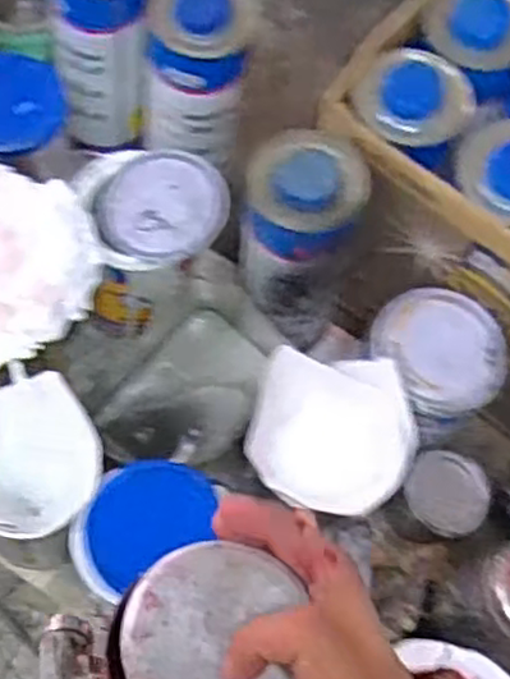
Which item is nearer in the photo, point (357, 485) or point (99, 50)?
point (357, 485)

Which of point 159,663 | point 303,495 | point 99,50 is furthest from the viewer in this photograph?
point 99,50

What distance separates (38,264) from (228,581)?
0.390 m

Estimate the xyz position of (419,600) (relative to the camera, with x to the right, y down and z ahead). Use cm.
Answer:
(12.6, 19.9, 65.4)

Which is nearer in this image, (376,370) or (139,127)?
(376,370)

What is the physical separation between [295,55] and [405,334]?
1.376ft

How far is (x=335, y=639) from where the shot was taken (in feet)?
0.977

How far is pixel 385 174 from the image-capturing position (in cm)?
67.4

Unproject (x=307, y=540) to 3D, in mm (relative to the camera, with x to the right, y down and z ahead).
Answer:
(20, 77, 327)

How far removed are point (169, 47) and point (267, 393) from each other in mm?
282

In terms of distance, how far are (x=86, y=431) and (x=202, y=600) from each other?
1.129ft

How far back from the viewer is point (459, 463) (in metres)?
0.734

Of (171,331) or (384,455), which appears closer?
(384,455)

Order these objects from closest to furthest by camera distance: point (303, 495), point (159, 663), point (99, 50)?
point (159, 663) < point (303, 495) < point (99, 50)

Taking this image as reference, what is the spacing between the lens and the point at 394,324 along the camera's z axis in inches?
27.26

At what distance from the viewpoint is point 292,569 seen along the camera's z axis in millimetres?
327

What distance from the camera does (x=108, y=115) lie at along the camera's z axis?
33.35 inches

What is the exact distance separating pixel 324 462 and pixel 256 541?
31.1 cm

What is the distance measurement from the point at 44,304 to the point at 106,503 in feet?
0.496

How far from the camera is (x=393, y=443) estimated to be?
25.54 inches

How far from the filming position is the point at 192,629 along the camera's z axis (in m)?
0.319

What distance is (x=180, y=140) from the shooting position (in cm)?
78.7

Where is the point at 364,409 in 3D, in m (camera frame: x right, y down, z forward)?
(0.081, 0.054, 0.659)
